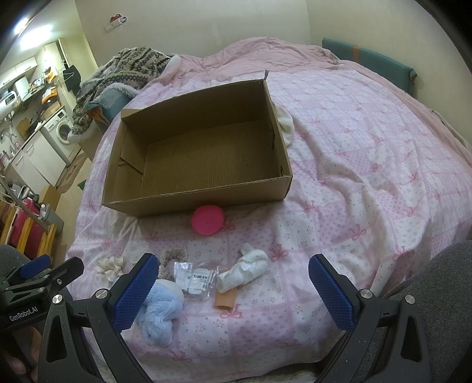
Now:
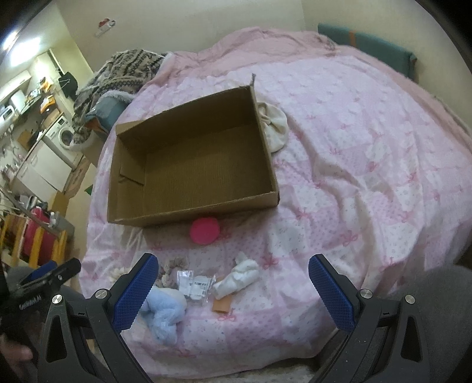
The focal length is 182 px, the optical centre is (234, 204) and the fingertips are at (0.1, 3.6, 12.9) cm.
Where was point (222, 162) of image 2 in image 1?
[227, 154]
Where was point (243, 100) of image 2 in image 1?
[255, 92]
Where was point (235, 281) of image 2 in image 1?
[242, 273]
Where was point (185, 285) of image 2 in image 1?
[183, 278]
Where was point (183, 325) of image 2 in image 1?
[178, 323]
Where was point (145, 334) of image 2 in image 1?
[133, 332]
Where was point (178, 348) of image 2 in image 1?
[172, 349]
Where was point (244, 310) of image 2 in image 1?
[251, 305]
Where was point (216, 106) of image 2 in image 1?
[225, 97]
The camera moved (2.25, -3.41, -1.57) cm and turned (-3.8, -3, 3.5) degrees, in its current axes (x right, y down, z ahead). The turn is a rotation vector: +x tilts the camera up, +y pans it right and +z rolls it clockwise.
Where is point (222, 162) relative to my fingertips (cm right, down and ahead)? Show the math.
Match in image 1: (227, 154)
Lens distortion: small
Corrected for the turn = (227, 154) rotated by (3.8, 3, -3.5) degrees = (233, 141)
Parallax in y = 141 - 162 = -21 px
Pixels from centre = 141 - 204 = -63 px
Depth = (focal length * move down - pixels from centre * move ahead) / parallax = (182 * (-3.41) - (-63) * (-1.57)) / (-21) = (-620.62 - 98.91) / (-21) = -719.53 / (-21) = 34.3 cm
Right of the camera ≈ -2.4 cm
Down from the camera ≈ -8.1 cm
Offset = (right, down, depth) - fingertips = (-2.4, -8.1, 34.3) - (0.1, 3.6, 12.9) = (-2.5, -11.7, 21.4) cm
Would closing now pinch that exact spot? no
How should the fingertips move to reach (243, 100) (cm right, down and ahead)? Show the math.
Match in image 1: (255, 92)
Lens distortion: too large to triangulate
Depth ≈ 27.5 cm
Right of the camera ≈ 1.5 cm
Down from the camera ≈ -17.9 cm
Offset = (right, down, depth) - fingertips = (1.5, -17.9, 27.5) - (0.1, 3.6, 12.9) = (1.4, -21.5, 14.6) cm
Would closing now pinch that exact spot? no
